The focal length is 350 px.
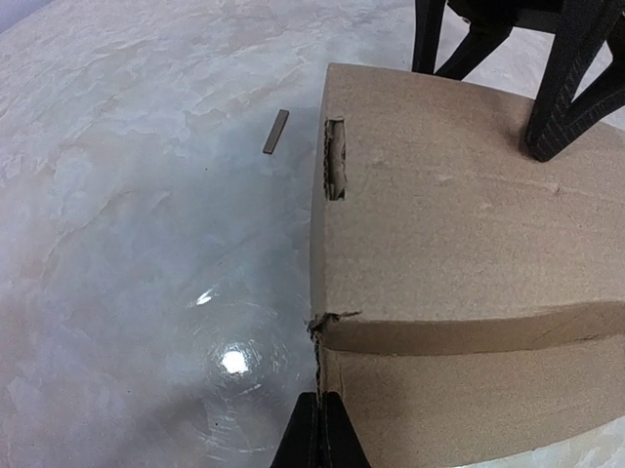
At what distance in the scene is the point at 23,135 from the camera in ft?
0.526

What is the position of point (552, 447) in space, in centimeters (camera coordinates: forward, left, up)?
(10.5, -10.4, -9.3)

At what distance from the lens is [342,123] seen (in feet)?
0.336

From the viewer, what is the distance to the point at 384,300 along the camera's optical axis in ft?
0.261

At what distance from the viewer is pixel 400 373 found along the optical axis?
0.115m

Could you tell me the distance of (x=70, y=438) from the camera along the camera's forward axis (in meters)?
0.097

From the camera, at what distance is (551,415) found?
0.109 metres

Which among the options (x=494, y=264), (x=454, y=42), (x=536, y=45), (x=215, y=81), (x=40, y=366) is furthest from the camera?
(x=536, y=45)

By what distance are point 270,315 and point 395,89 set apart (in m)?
0.094

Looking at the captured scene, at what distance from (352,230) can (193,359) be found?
7.8 cm

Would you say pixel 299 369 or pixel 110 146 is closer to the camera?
pixel 299 369

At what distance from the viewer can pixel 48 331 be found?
0.376ft

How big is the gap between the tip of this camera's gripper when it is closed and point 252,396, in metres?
0.031

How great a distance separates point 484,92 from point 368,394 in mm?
120

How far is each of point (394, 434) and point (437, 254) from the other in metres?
0.069

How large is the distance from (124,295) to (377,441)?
0.112 metres

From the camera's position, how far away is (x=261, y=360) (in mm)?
120

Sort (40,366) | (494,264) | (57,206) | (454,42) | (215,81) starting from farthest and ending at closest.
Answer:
(454,42) > (215,81) > (57,206) > (40,366) > (494,264)

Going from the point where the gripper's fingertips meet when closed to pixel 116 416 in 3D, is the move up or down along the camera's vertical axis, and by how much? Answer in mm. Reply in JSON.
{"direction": "down", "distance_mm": 19}

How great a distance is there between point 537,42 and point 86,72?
1.273 ft

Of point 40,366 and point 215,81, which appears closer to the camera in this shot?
point 40,366

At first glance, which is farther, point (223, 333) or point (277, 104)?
point (277, 104)

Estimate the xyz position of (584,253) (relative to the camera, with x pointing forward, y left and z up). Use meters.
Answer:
(0.086, -0.086, -0.006)

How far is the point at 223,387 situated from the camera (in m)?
0.114

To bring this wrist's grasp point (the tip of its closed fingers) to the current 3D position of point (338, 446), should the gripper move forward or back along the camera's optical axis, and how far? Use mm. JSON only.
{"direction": "back", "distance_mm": 29}

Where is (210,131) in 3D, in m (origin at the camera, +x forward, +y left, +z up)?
(0.165, 0.052, 0.053)

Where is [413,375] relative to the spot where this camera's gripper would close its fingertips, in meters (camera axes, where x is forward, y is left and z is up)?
(0.020, -0.035, 0.000)
